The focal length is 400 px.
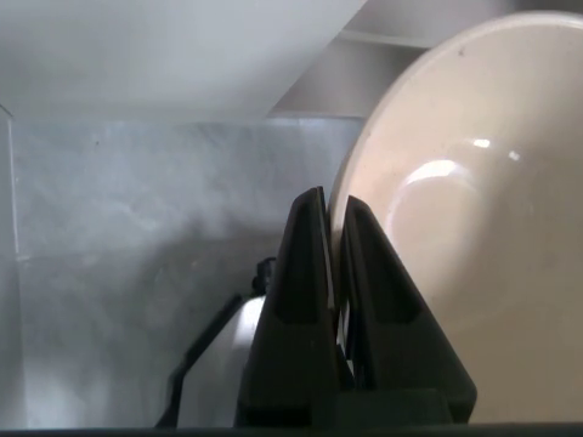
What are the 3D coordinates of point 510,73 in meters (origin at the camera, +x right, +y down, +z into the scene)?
(0.074, -0.049, 0.131)

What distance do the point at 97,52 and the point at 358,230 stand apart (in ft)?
1.460

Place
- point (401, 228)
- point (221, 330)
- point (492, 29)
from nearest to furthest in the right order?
point (492, 29) < point (401, 228) < point (221, 330)

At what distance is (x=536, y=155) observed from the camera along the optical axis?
157mm

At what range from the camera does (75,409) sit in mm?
700

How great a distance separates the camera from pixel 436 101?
13.4 cm

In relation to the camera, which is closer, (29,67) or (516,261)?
(516,261)

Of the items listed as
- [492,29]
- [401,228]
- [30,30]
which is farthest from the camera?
[30,30]

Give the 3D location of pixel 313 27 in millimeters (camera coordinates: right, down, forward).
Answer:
(24, -206, 425)

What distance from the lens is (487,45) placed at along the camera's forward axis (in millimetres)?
116

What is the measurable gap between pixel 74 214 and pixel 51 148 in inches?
4.79

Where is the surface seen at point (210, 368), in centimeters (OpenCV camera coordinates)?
(-11.6, 21.6, 56.5)

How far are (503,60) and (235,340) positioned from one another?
52.2 cm

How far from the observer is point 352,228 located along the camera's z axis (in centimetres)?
9.8

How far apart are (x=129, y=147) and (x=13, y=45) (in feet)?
1.155

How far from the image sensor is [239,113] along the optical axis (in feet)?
2.256

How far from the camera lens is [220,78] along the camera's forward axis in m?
0.532

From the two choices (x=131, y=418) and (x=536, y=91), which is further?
(x=131, y=418)

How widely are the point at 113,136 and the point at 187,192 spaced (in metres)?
0.168

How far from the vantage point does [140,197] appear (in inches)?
29.56

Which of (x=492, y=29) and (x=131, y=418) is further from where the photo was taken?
(x=131, y=418)

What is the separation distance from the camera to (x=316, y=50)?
1.572ft

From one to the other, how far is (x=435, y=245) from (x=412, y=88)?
0.069m
